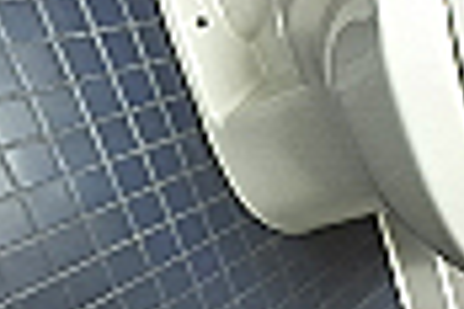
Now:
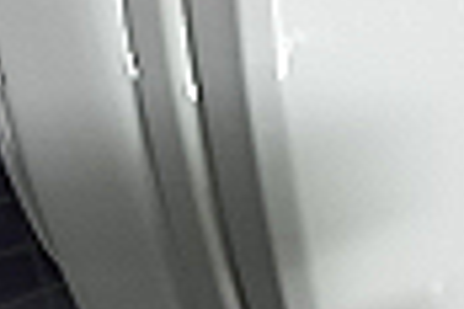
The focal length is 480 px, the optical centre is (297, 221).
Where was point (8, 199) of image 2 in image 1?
[211, 163]
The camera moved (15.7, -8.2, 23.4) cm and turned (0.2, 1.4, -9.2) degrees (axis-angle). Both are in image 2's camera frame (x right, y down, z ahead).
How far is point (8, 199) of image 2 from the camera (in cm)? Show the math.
Match in image 1: (211, 163)
Lens distortion: small
Without the rotation = (211, 163) rotated by (-0.2, -1.4, 9.2) degrees = (209, 150)
Shift in x = 209 - 8 = 201 px
Pixels from centre = 209 - 297 = -88 px
Depth = (focal length * move right - pixels from centre * move ahead) / shift = (480 * 15.7 - (-88) * 23.4) / 201 = (7536 - (-2059.2)) / 201 = 9595.2 / 201 = 47.7 cm
